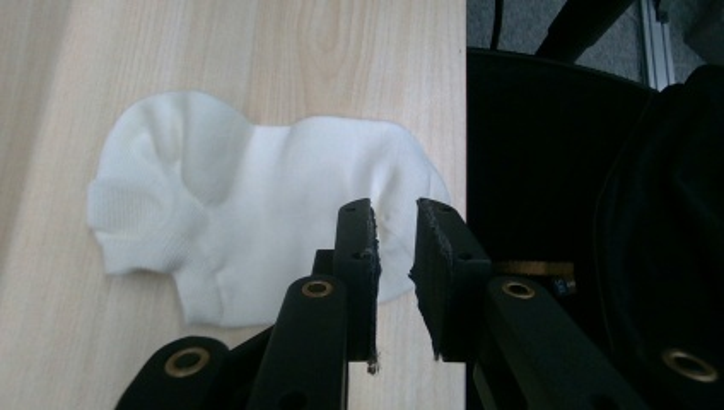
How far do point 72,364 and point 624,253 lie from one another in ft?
1.00

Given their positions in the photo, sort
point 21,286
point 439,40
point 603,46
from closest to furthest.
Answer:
1. point 21,286
2. point 439,40
3. point 603,46

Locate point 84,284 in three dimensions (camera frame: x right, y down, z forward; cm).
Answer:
(-10.8, 3.1, 14.3)

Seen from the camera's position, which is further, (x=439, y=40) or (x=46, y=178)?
(x=439, y=40)

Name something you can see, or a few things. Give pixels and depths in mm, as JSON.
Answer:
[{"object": "flat white ankle sock", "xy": [256, 197], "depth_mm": 160}]

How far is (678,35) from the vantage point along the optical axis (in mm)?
1148

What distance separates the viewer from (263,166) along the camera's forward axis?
163 mm

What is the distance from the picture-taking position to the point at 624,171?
10.27 inches

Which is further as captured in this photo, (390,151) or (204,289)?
(390,151)

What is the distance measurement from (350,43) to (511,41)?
0.97m

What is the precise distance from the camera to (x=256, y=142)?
16.5cm

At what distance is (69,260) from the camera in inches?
5.67

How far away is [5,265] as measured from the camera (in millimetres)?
140

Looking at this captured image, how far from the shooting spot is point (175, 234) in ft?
0.50

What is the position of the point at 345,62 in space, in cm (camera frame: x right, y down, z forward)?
(-0.8, -6.9, 17.9)

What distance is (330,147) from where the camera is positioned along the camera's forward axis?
170 mm

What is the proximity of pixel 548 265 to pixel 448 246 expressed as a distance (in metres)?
0.24

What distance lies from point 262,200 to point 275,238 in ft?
0.06
